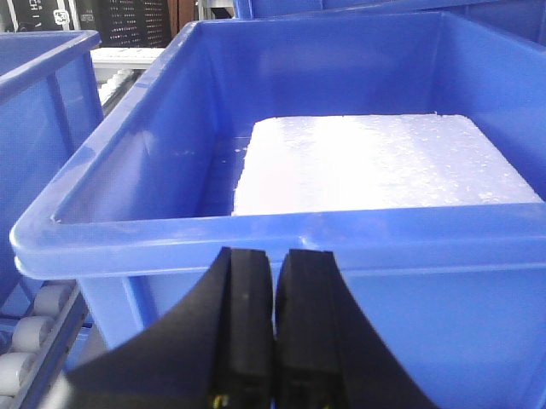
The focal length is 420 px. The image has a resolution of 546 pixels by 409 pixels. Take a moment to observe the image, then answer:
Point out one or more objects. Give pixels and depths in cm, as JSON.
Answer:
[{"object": "blue crate", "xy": [281, 230], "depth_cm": 16.1}]

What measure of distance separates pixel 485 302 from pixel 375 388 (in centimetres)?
14.7

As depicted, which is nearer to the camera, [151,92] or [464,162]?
[151,92]

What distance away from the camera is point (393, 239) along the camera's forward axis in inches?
6.14

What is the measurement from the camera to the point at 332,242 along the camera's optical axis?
0.15 m

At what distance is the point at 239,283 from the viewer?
10.1cm

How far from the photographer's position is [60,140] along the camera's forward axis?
45.5 centimetres

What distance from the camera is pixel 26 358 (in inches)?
12.31

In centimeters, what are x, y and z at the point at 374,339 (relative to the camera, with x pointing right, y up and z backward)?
(2.2, -3.0, -8.3)

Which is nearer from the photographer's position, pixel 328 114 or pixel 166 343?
pixel 166 343

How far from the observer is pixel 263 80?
597 mm

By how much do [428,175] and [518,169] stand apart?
0.10m

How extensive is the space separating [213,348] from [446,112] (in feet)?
1.80

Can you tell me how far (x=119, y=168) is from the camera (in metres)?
0.25

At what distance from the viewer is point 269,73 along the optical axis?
23.36 inches

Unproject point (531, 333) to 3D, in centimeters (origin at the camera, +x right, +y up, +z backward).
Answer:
(13.0, -7.2, -20.7)

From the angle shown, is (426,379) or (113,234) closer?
(113,234)

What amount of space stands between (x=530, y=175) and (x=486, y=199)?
0.08 metres
